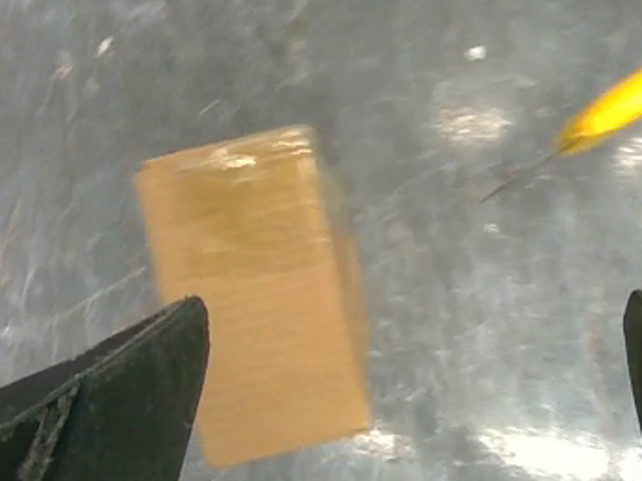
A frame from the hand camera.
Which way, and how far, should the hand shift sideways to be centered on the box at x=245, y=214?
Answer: left: 0.050 metres
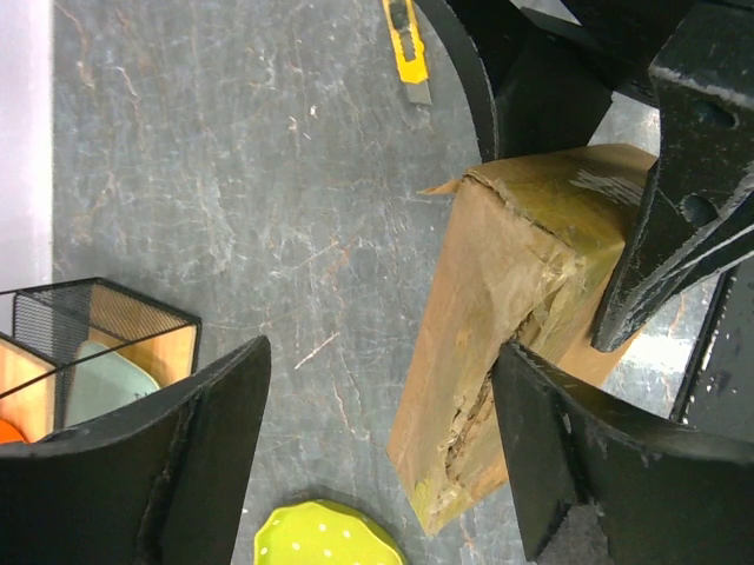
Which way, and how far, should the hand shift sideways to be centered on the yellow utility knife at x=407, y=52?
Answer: right: 0.021 metres
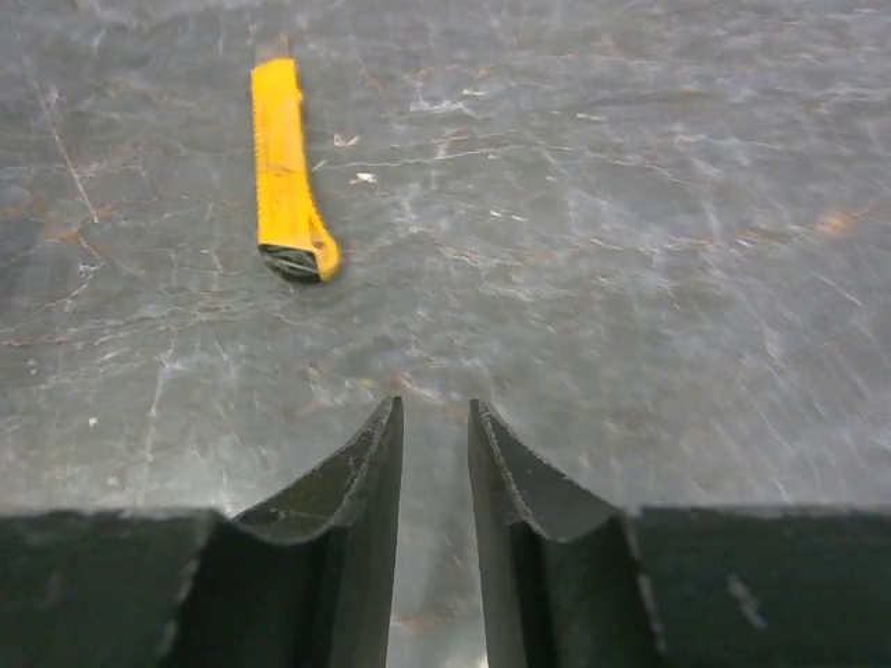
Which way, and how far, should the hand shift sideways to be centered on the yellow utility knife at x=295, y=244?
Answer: left: 0.060 metres
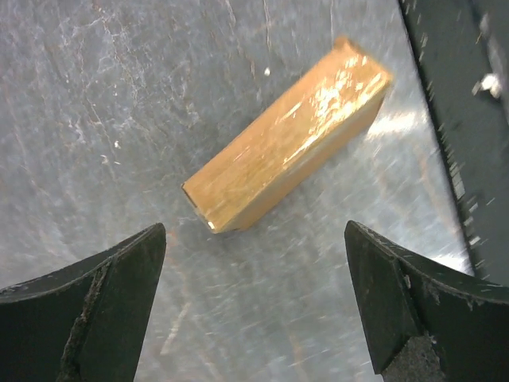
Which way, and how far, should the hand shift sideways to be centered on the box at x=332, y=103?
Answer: right: 0.059 metres
